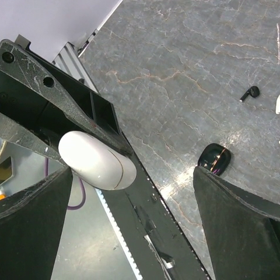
Along the tool axis, the black case @ 214,158 sits beyond the tool tip by 13.0 cm.
To be in line with the black earbud @ 250,92, the fingertips should slide 18.6 cm to the right.
Along where the gripper points, the separation between its tips and the black earbud @ 250,92 is 20.8 cm.
